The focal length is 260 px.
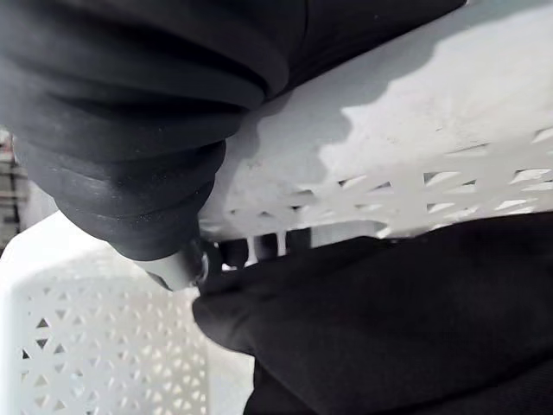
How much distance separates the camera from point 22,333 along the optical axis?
13.5 cm

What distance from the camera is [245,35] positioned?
0.130 ft

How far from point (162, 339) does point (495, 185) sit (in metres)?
0.233

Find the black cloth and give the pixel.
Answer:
(415, 328)

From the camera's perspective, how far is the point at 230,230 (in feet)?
0.371

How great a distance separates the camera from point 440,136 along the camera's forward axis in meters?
0.065

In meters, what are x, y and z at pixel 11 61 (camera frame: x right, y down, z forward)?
(-0.034, -0.021, 0.032)

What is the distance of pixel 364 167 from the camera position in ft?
0.237

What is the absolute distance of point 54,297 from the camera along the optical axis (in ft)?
0.495

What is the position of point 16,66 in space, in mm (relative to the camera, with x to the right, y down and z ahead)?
(-33, -20, 33)

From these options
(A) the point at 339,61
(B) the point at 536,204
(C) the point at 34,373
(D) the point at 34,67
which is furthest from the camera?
(C) the point at 34,373

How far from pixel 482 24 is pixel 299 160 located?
46 millimetres

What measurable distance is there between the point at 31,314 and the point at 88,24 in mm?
173

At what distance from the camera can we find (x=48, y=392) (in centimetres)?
13.9

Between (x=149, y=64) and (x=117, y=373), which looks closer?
(x=149, y=64)

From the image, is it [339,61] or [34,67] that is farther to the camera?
[339,61]

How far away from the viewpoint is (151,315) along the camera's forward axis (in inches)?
8.08

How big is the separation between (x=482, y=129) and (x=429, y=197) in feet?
0.097
